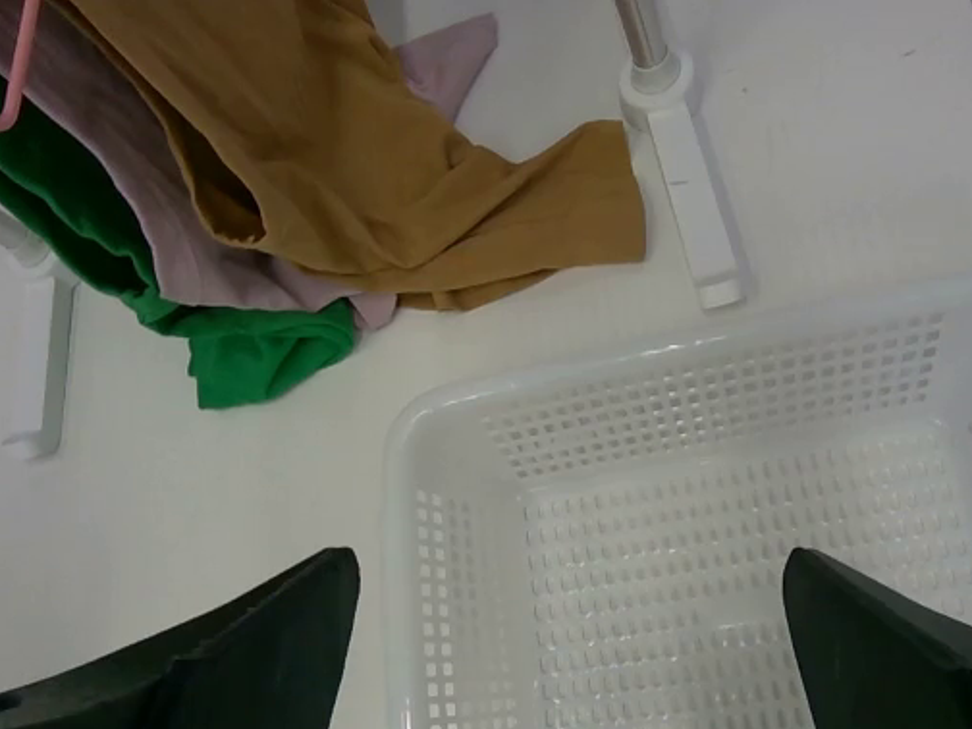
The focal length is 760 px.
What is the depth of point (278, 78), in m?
0.45
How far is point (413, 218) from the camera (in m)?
0.53
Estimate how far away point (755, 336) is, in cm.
37.8
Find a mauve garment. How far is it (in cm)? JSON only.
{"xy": [78, 89], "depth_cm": 33.9}
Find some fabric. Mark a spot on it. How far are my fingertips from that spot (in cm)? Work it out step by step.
Where the fingertips would meet: pixel (567, 567), depth ≈ 14.9 cm
Fabric: pixel (319, 166), depth ≈ 48.4 cm
Ahead = object depth − fingertip depth = 48.4 − 14.9 = 33.5 cm
Right of the fingertips ≈ -16.4 cm
Down from the fingertips ≈ -21.4 cm
Distance = √(ahead² + right² + down²) = √(33.5² + (-16.4)² + (-21.4)²) = 43.0 cm
